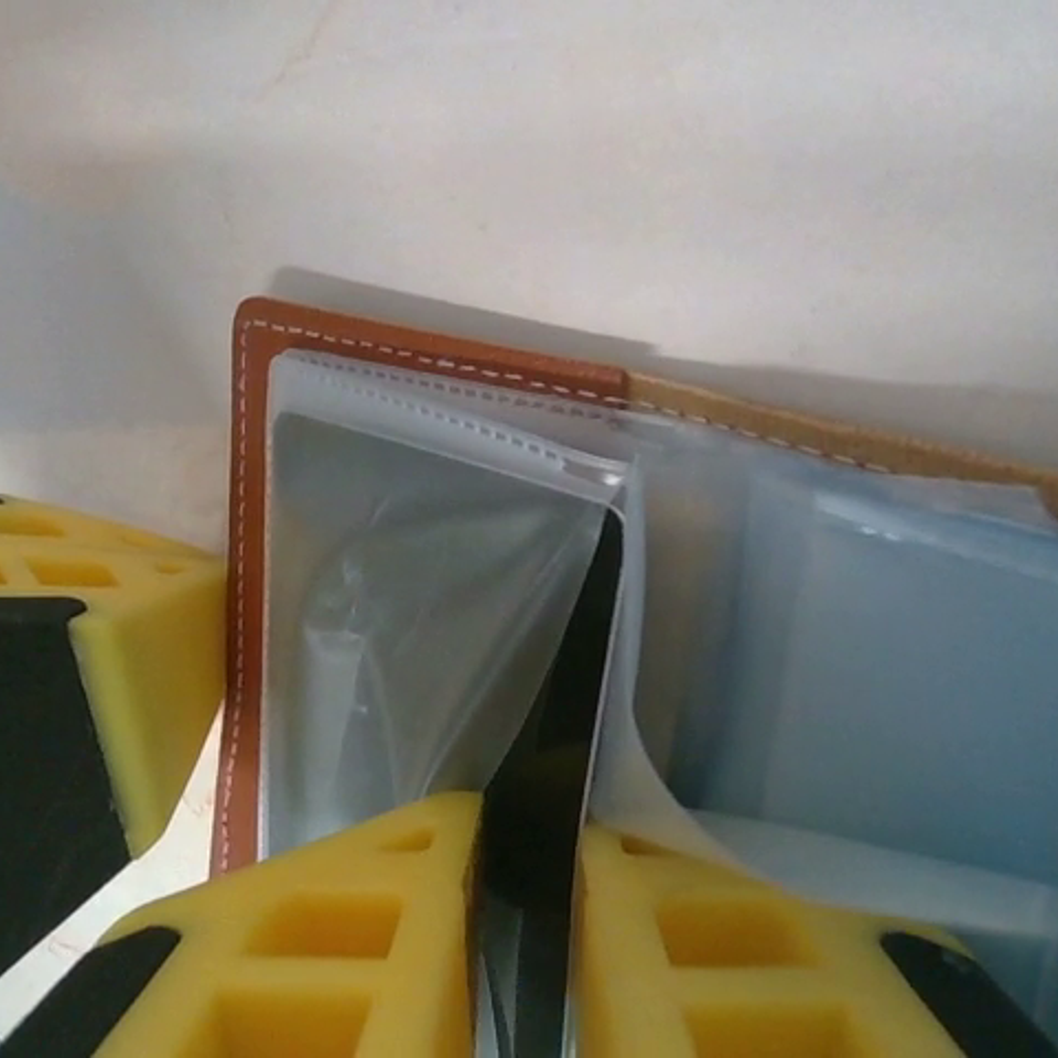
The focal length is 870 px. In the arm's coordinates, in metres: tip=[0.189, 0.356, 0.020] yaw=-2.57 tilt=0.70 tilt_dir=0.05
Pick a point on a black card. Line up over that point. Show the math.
Black card: at (552, 728)
Going straight down, the gripper lands at: (526, 838)
Offset right in the image ≈ 0.006 m
Offset up in the image ≈ 0.015 m
Image right, in the arm's axes = (cos(yaw), sin(yaw)) = (cos(-2.57), sin(-2.57)) = (-0.841, -0.541)
Image up, in the arm's axes = (-sin(yaw), cos(yaw)) = (0.541, -0.841)
Move = offset right × image right + offset up × image up = 0.006 × (-0.841, -0.541) + 0.015 × (0.541, -0.841) = (0.003, -0.016) m
New position = tip + move = (0.189, 0.356) + (0.003, -0.016) = (0.192, 0.340) m
Distance to move = √(0.003² + (-0.016)²) = 0.016 m
Lined up to begin with (within 0.02 m)? 0.016 < 0.02, so yes
